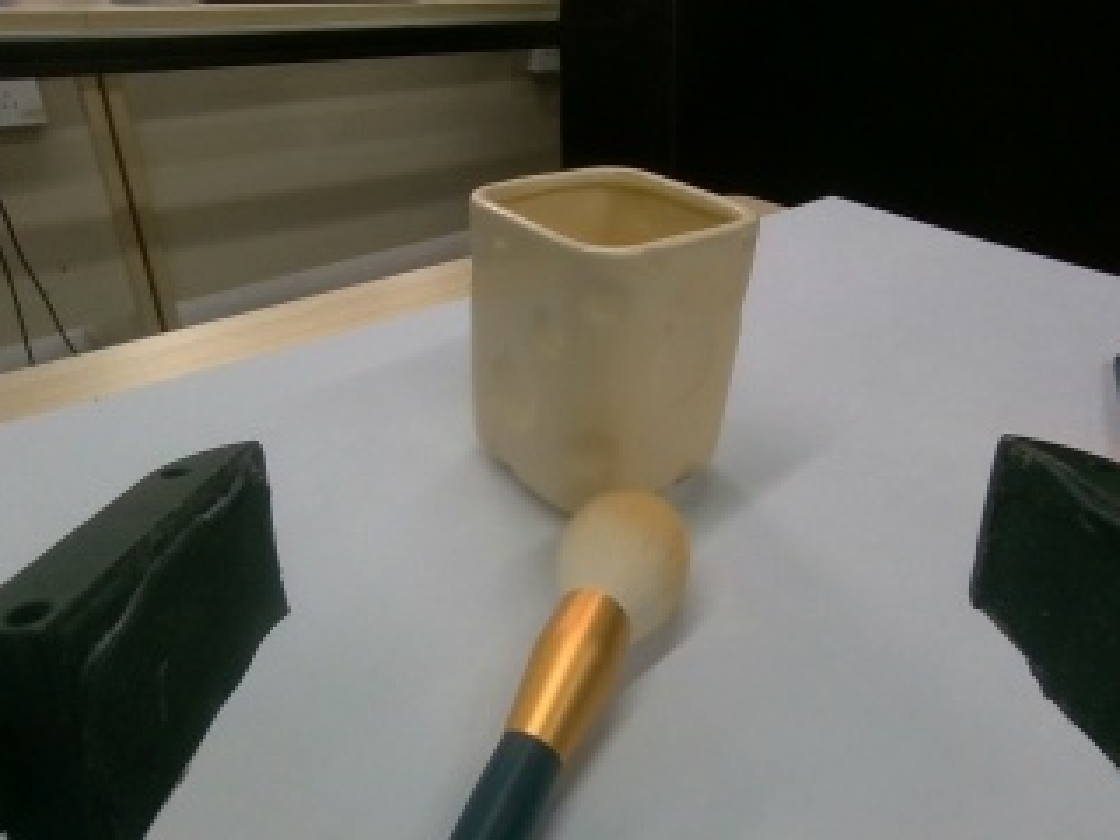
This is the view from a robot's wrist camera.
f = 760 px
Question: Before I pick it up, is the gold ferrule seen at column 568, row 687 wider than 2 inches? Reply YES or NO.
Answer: NO

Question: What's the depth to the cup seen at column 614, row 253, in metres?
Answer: The cup seen at column 614, row 253 sits about 0.225 metres away.

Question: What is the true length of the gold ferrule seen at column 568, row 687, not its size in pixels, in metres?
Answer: I'd put the gold ferrule seen at column 568, row 687 at 0.043 metres.

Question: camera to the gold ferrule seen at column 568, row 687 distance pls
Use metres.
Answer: Approximately 0.198 metres.

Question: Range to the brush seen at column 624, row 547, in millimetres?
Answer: I'd say 226 millimetres.

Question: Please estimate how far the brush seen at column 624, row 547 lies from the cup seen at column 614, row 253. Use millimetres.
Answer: My estimate is 87 millimetres.

